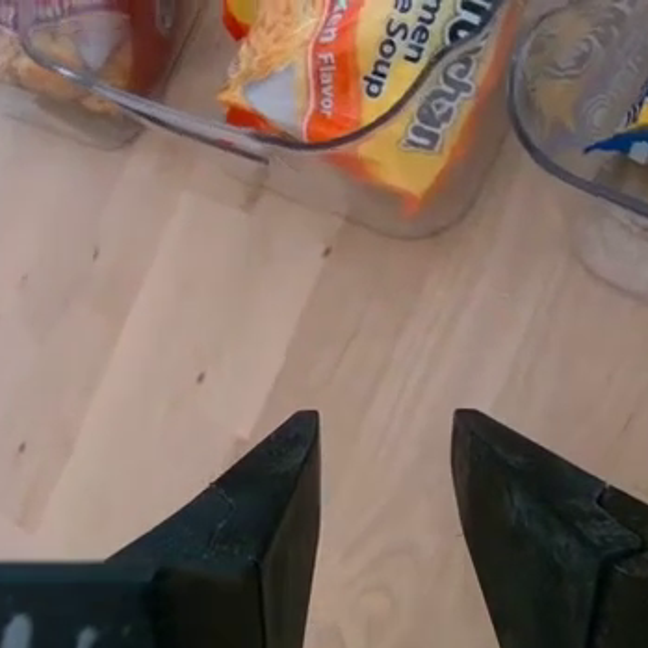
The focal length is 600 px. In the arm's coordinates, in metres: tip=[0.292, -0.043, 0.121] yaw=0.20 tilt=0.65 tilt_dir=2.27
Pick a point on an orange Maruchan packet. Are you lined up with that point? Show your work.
Orange Maruchan packet: at (336, 54)
Spot straight below the gripper: (479, 457)
Error right in the image ≈ -0.038 m
Error up in the image ≈ 0.145 m
Image right, in the arm's axes = (cos(yaw), sin(yaw)) = (cos(0.20), sin(0.20)) = (0.980, 0.199)
Image up, in the arm's axes = (-sin(yaw), cos(yaw)) = (-0.199, 0.980)
Move = error right × image right + error up × image up = -0.038 × (0.980, 0.199) + 0.145 × (-0.199, 0.980) = (-0.066, 0.135) m
Target = tip + move = (0.292, -0.043) + (-0.066, 0.135) = (0.226, 0.092) m
Distance to move = √((-0.066)² + 0.135²) = 0.150 m
Lined up (within 0.02 m)? 0.150 ≥ 0.02, so no
